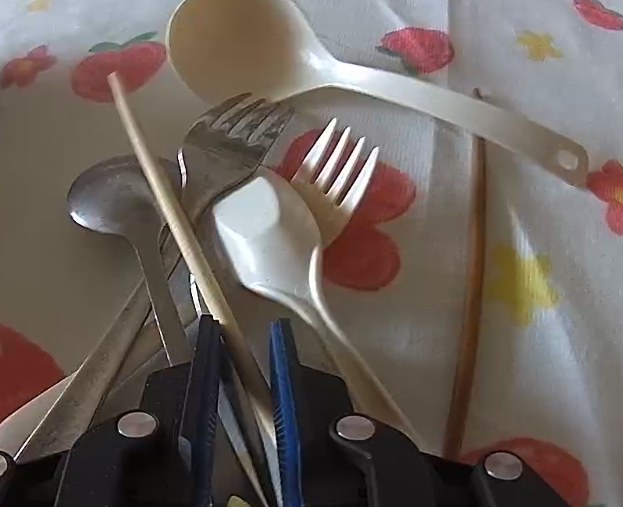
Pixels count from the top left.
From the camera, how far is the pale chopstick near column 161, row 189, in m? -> 0.143m.
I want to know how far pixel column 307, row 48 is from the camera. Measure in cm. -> 17.8cm.
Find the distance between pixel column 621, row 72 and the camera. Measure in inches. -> 7.7in.
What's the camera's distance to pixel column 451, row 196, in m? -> 0.160m.
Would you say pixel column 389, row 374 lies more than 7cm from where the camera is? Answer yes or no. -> Yes.
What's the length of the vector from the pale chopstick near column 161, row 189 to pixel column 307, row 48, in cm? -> 8.5cm.
